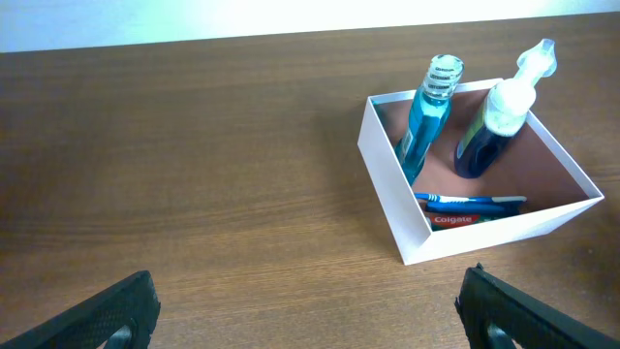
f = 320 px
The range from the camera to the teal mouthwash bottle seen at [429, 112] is thirty-two centimetres.
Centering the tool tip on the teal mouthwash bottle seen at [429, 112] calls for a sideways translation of twelve centimetres to the right.
